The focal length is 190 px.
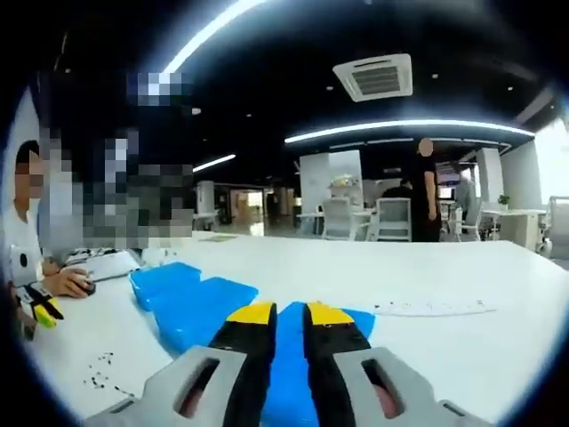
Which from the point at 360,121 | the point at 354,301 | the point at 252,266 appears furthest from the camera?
the point at 360,121

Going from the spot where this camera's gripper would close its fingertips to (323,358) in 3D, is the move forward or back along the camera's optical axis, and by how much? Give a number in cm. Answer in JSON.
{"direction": "back", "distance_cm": 7.2}

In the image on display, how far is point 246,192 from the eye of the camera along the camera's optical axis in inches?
179.93

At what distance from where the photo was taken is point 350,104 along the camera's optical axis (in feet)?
8.31

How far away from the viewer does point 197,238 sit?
3.694ft

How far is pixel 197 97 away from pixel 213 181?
2.61m

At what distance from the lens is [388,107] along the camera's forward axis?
2446 mm

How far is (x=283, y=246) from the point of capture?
86.7 centimetres

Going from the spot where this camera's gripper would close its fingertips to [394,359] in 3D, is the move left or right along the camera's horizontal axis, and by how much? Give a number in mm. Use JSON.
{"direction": "right", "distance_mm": 27}

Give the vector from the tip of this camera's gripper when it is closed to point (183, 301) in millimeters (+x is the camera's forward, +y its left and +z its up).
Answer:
(124, 188, -89)

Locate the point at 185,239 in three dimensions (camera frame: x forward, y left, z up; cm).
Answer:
(109.4, 68.9, -16.5)

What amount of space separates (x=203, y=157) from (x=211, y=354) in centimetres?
524.9

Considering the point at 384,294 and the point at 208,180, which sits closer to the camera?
the point at 384,294

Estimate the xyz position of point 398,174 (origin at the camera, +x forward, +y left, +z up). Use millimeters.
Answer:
(4286, -2885, 1060)

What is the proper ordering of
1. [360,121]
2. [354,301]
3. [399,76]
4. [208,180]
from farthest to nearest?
[208,180] > [360,121] > [399,76] > [354,301]

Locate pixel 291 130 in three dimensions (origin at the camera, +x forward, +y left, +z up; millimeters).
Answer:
(3631, -30, 1761)

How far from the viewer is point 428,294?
28.7cm

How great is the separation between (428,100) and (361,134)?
2143mm

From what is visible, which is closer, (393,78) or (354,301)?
(354,301)

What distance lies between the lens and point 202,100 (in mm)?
2306

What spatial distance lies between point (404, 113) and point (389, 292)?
11.494ft

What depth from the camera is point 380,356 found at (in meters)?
0.05

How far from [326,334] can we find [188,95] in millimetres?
3134

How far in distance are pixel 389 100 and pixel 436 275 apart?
9.738 feet

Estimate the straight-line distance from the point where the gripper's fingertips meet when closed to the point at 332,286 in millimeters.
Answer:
323

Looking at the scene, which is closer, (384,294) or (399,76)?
(384,294)

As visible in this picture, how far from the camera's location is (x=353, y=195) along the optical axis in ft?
12.25
